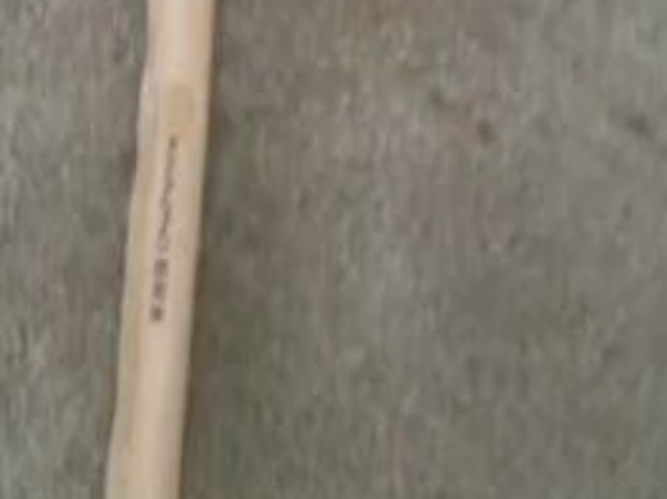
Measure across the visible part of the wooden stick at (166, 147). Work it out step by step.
Real size ~ 1.9 cm
Edges: (135, 145), (207, 150)
Size in pixels = sqrt((207 - 135)**2 + (150 - 145)**2) = 72 px
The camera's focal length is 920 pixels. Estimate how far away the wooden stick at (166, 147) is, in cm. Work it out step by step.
Depth = focal length * real size / size in pixels = 920 * 1.9 / 72 = 24.3 cm
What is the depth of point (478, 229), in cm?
24.7
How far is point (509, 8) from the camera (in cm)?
25.5
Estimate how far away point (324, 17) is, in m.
0.255
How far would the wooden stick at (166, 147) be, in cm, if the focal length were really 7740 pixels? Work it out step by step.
Depth = focal length * real size / size in pixels = 7740 * 1.9 / 72 = 204.2 cm
